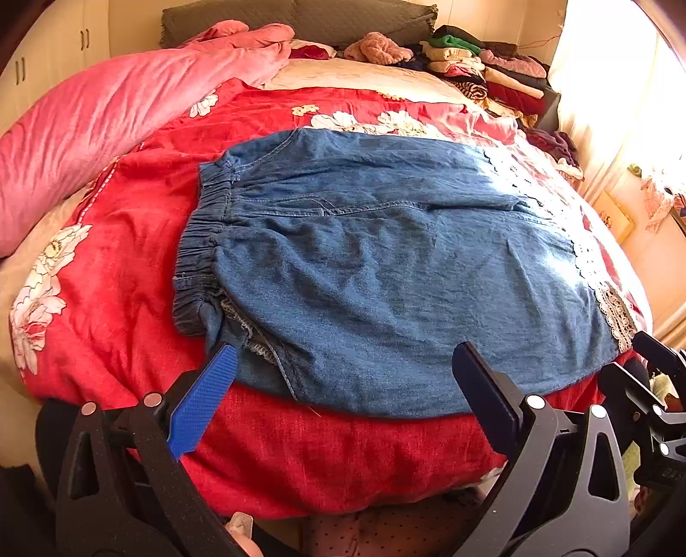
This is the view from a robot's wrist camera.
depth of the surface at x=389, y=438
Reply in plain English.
The distance from the camera to the surface at x=389, y=438 is 5.8 in.

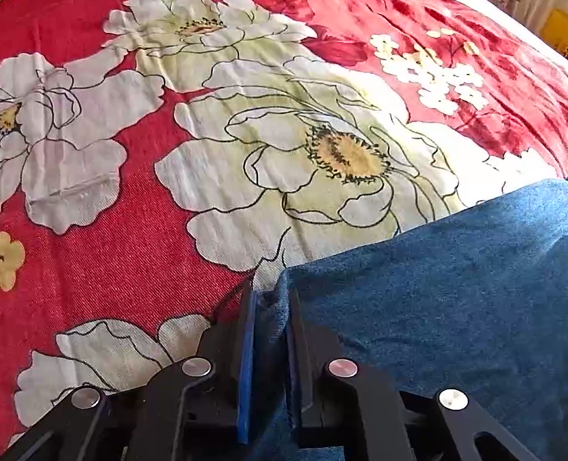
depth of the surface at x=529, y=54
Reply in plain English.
The distance from the camera to the surface at x=529, y=54 is 10.2 in.

